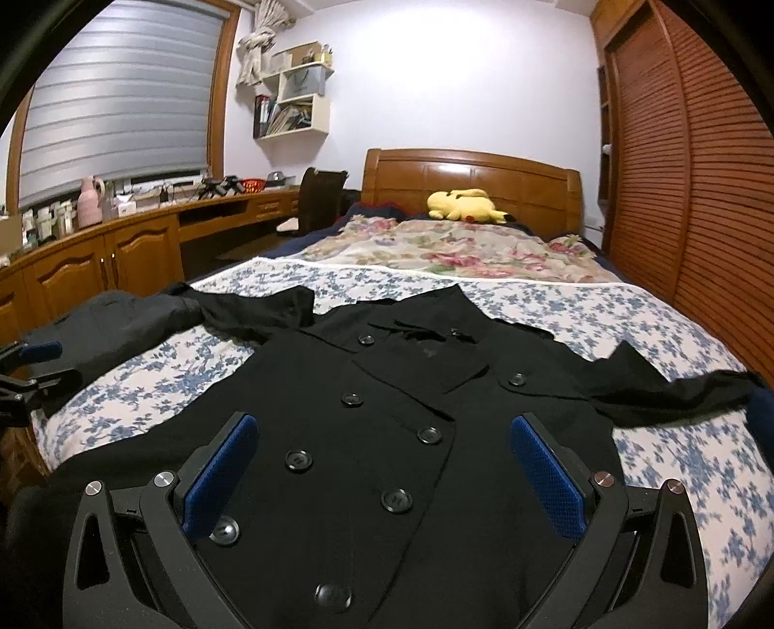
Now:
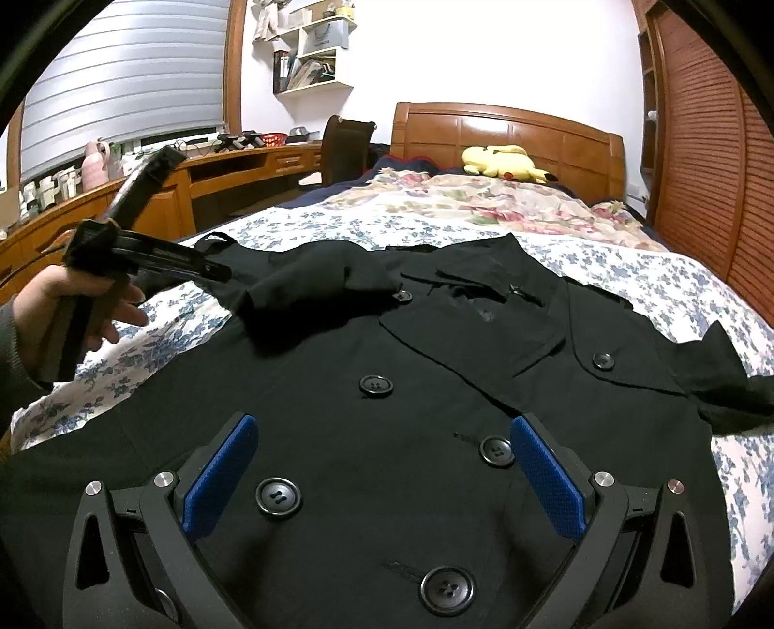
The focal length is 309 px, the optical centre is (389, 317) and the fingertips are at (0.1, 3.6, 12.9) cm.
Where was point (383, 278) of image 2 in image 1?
[354, 325]
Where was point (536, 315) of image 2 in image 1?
[467, 350]
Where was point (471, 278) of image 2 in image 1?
[420, 325]
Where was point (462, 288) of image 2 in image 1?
[412, 333]
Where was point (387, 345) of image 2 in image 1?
[357, 374]
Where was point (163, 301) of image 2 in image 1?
[181, 342]
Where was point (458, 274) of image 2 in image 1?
[411, 322]
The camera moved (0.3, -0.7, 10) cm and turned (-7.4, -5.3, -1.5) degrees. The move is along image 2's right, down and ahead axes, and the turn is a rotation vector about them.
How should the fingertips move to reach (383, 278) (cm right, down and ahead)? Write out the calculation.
In image 1: (354, 325)
Lens distortion: small
Without the rotation = (354, 325) rotated by (7.4, 5.3, 1.5) degrees = (383, 284)
Parallax in y = 284 − 278 = 6 px, too small to triangulate
Estimated depth ≈ 24.6 cm
Right of the camera = (x − centre x) × depth / focal length = (383 − 389) × 24.6 / 309 = -0.5 cm
Down from the camera = (y − centre y) × depth / focal length = (278 − 317) × 24.6 / 309 = -3.1 cm
From the fingertips = (right, down, depth) − fingertips = (-0.5, -3.1, 24.6) − (0.1, 3.6, 12.9) = (-0.6, -6.7, 11.7) cm
Is that point where the fingertips would close? no
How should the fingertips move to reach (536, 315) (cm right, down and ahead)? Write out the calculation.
In image 1: (467, 350)
Lens distortion: too large to triangulate
Estimated depth ≈ 24.2 cm
Right of the camera ≈ 12.5 cm
Down from the camera ≈ -0.2 cm
From the fingertips = (right, down, depth) − fingertips = (12.5, -0.2, 24.2) − (0.1, 3.6, 12.9) = (12.4, -3.8, 11.3) cm
Is that point where the fingertips would close? no
